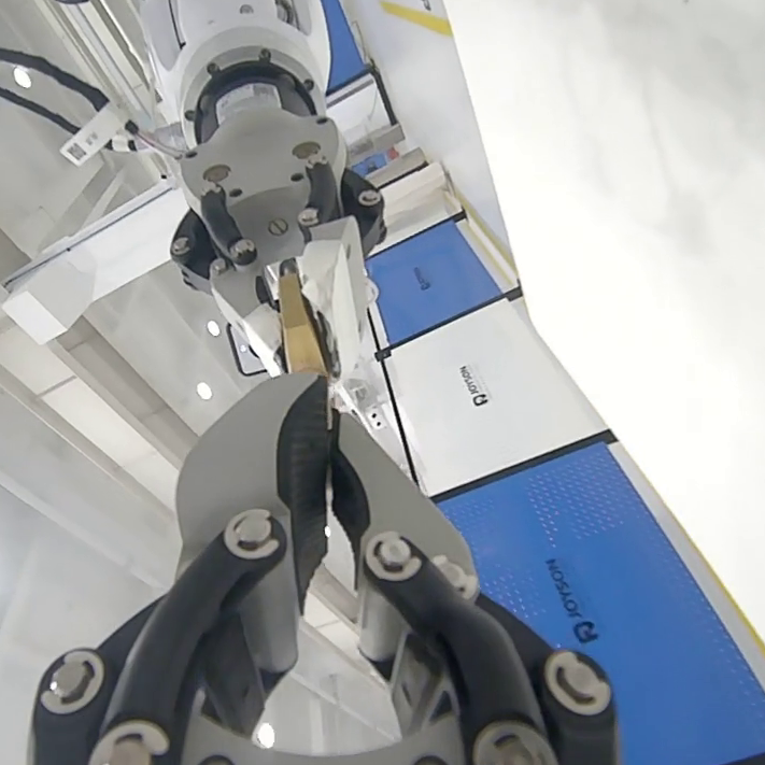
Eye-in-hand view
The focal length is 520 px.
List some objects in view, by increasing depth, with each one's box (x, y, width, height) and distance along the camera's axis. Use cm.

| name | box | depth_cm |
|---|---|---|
| white partition panel | [387, 300, 218, 194] | 306.3 |
| blue partition panel | [368, 219, 132, 125] | 402.9 |

